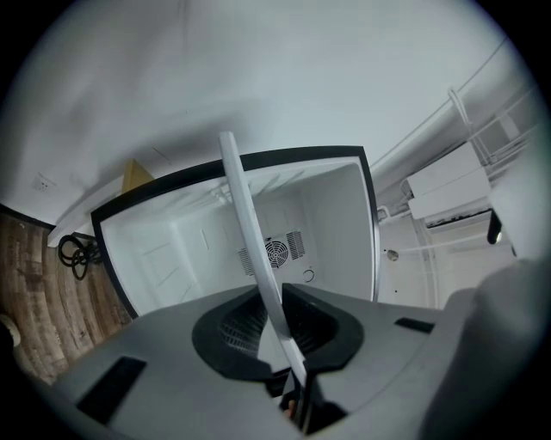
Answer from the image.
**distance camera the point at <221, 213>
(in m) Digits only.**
0.246

